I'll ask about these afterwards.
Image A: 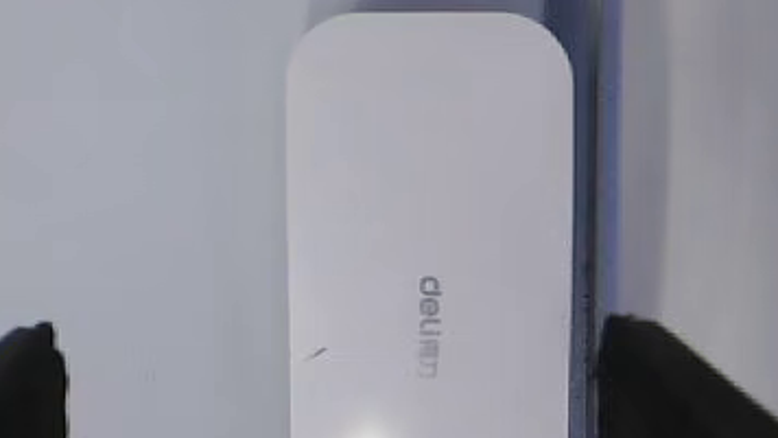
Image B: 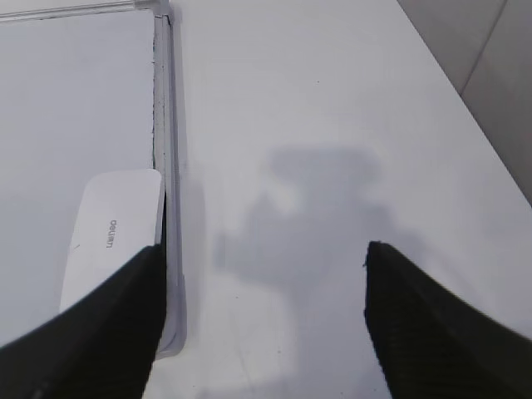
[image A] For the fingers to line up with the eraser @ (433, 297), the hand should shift 25 mm right.
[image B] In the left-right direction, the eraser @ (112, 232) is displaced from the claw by 108 mm left.
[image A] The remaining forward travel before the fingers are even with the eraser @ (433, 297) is 97 mm.
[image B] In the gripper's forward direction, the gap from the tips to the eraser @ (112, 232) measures 161 mm.
